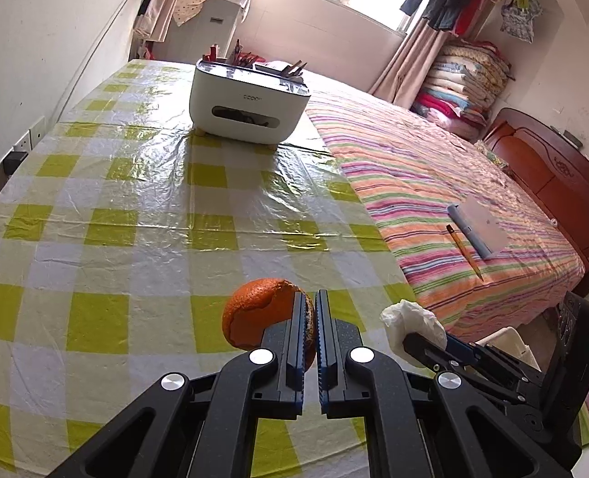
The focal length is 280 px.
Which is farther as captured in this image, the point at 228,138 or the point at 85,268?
the point at 228,138

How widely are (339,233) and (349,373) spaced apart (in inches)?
12.34

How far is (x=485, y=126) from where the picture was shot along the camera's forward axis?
2.141 m

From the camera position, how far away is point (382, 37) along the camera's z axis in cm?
220.6

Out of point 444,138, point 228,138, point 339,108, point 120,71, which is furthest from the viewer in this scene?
point 444,138

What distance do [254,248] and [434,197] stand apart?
1.573 ft

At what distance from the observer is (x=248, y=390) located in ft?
0.210

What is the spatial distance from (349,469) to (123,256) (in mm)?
274

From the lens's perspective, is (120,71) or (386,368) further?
(120,71)

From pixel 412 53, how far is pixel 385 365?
9.930ft

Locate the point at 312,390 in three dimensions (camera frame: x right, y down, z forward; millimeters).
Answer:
(14, 127, 211)

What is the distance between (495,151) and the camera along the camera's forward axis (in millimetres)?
1928

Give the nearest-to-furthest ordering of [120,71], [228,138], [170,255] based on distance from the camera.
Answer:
[170,255], [228,138], [120,71]

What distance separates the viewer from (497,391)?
5.03 inches

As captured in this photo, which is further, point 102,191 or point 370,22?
point 370,22

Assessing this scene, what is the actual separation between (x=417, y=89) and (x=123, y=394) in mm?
3014

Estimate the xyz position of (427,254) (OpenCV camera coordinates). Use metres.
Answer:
(0.217, 0.026, 0.425)

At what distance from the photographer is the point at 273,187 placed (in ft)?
1.331

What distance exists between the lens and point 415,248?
434 mm

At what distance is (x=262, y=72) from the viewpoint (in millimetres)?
442

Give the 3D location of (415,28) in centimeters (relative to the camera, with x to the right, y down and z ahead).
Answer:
(115.9, -206.2, 198.4)

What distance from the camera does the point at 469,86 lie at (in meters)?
1.945

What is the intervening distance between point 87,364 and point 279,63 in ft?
5.005
